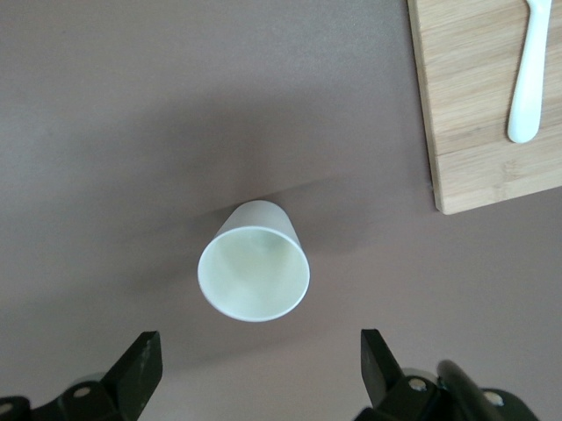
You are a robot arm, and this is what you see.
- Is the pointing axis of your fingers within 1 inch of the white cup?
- Yes
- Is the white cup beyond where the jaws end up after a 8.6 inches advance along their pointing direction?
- No
